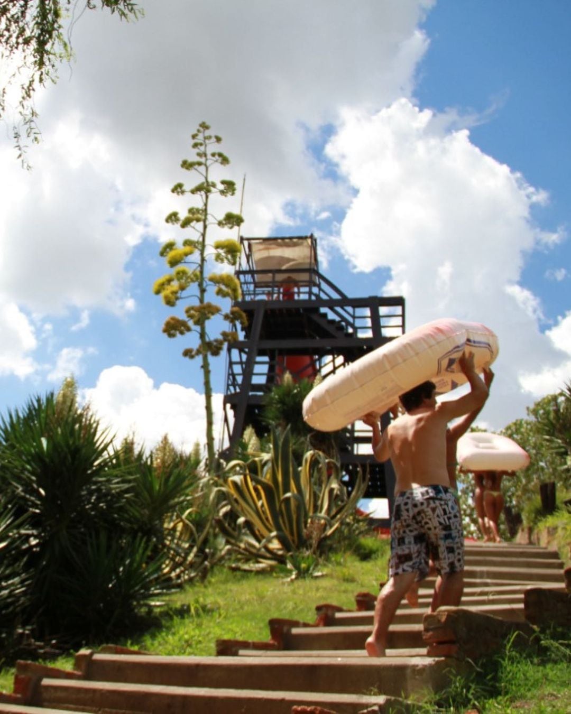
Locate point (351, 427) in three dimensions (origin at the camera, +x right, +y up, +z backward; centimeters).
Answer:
(180, -191, -2369)

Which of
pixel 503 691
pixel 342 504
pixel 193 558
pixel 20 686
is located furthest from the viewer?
pixel 342 504

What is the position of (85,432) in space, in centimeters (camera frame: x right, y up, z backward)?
(-189, -71, -823)

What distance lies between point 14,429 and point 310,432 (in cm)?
1081

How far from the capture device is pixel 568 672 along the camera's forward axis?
4.01 meters

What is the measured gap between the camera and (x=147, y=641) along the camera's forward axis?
7031 millimetres

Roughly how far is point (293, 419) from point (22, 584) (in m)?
11.4

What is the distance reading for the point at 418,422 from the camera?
16.4ft

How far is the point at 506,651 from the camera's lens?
4246 millimetres

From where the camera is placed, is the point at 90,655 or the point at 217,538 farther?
the point at 217,538

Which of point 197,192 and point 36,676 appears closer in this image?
point 36,676

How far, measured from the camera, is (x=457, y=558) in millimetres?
4672

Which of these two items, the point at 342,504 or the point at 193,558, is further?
the point at 342,504

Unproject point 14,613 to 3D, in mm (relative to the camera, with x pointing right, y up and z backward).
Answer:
(-2260, -2143, -7262)

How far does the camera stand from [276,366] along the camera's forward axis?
25750 millimetres

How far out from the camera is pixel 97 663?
5.50m

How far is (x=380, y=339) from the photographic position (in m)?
26.1

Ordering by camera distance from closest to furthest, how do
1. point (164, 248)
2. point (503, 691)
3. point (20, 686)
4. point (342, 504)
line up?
point (503, 691), point (20, 686), point (342, 504), point (164, 248)

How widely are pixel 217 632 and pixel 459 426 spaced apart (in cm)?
295

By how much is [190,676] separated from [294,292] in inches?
898

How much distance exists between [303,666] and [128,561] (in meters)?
3.43

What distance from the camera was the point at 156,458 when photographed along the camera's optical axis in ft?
39.3

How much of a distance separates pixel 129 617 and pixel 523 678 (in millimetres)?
4495
